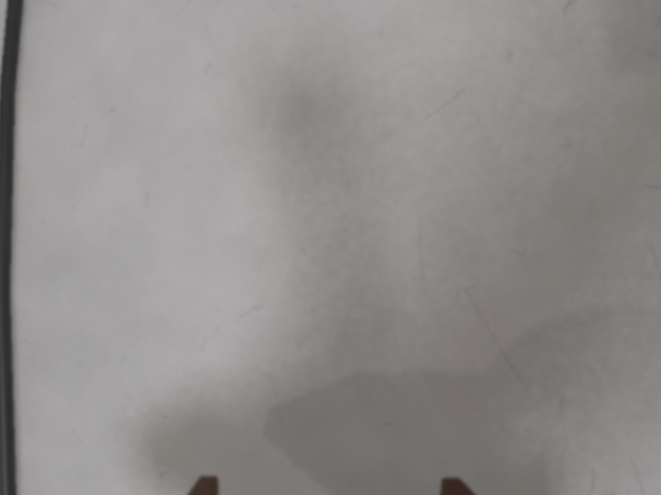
> Find the depth of the surface at [7, 240].
18.0 cm.
> What distance is the surface at [349, 187] from the camera at?
16.8 cm from the camera.
> the depth at the surface at [463, 284]?
It's about 16.0 cm away.
> Looking at this photo, what's the depth of the surface at [381, 468]?
It's about 15.6 cm away.
> The surface at [431, 274]: more than 30 cm from the lens or not?
no
> Please report the distance between the lens and the surface at [339, 463].
15.8 cm.
> Please report the distance between the lens and the surface at [650, 24].
That's 16.2 cm.
